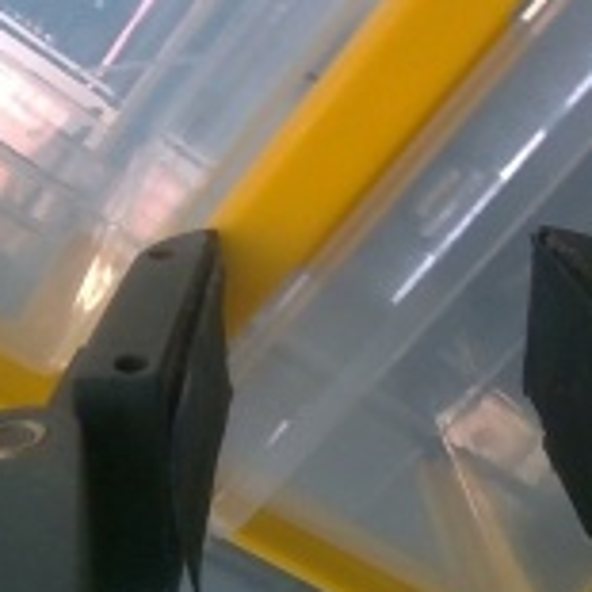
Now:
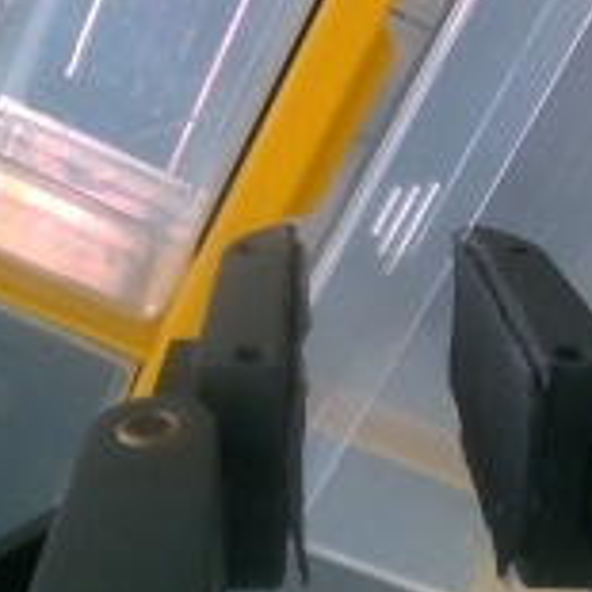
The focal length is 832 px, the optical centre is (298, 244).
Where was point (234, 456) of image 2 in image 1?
on the gripper
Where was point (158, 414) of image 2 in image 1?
on the gripper
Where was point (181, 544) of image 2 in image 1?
on the gripper
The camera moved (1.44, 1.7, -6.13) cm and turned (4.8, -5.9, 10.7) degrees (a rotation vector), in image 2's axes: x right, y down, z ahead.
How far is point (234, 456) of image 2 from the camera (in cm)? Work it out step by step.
Same point in image 1: it moves with the camera, so can't triangulate
Estimated depth ~ 7.5 cm
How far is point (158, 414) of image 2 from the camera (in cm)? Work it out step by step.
Same point in image 1: it moves with the camera, so can't triangulate
Estimated depth ~ 7.0 cm
